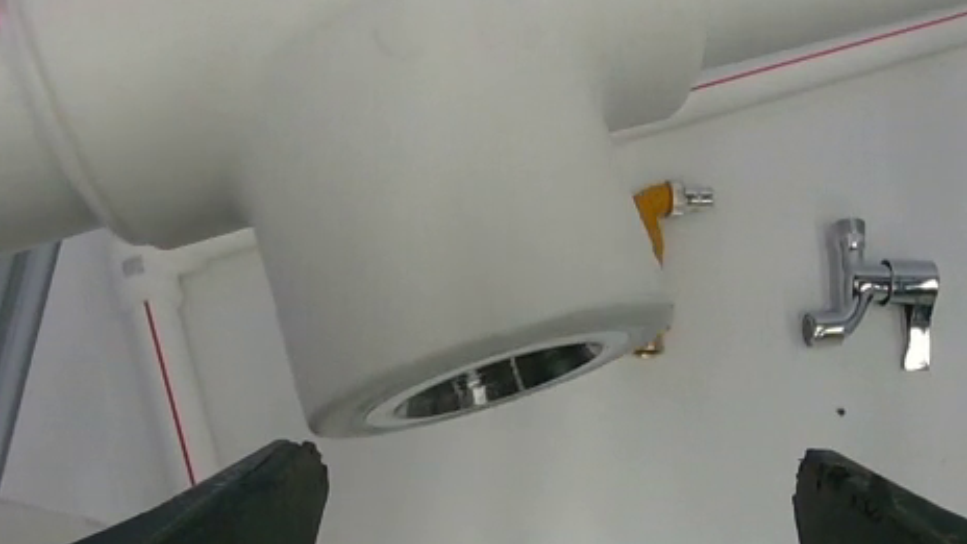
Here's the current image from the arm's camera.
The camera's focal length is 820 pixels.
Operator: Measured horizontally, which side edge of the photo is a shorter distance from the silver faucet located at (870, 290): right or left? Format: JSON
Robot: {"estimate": "right"}
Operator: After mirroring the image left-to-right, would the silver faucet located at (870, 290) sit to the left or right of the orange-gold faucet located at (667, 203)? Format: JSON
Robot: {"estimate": "left"}
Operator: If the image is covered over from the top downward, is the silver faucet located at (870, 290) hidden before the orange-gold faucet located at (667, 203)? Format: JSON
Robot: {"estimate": "no"}
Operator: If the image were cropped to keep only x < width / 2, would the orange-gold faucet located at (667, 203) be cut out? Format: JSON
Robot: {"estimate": "yes"}
